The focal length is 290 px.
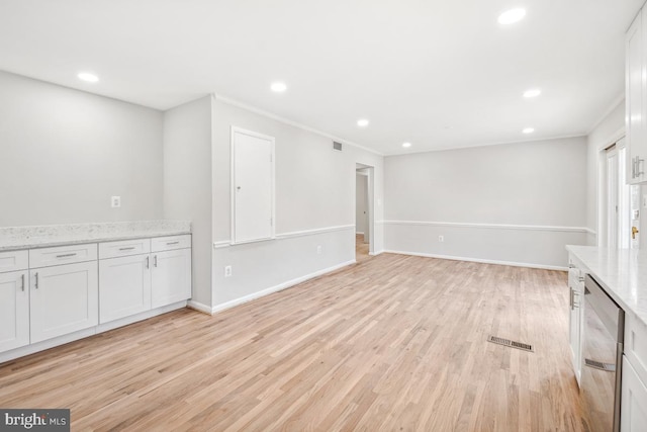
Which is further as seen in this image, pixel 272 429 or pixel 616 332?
pixel 272 429

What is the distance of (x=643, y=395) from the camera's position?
0.91m

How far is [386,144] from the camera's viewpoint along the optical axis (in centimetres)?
596

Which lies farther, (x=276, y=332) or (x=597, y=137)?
(x=597, y=137)

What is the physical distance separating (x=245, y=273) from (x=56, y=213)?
6.62 feet

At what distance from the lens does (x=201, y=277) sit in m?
3.36

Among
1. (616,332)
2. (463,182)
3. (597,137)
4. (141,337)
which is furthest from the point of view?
(463,182)

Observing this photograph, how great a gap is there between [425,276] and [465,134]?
263 cm

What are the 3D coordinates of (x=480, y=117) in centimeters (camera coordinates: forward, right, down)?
(415, 228, -142)

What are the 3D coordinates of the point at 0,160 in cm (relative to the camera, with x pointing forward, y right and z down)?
(259, -292, -50)

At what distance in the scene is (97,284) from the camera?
271 cm

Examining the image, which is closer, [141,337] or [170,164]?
[141,337]

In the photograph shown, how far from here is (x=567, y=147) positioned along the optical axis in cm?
522

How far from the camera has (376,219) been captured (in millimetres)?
7012

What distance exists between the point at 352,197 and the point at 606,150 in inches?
156

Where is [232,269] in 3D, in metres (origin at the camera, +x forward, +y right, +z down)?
(3.46, -1.10, 0.65)

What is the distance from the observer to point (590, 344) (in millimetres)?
1489

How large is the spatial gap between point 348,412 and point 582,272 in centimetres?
166

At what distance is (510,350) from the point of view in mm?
2465

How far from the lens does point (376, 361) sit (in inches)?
89.9

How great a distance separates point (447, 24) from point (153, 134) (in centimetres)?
349

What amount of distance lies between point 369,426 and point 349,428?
0.38 feet

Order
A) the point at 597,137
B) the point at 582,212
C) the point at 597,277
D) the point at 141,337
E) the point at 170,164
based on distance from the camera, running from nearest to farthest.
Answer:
the point at 597,277 → the point at 141,337 → the point at 170,164 → the point at 597,137 → the point at 582,212
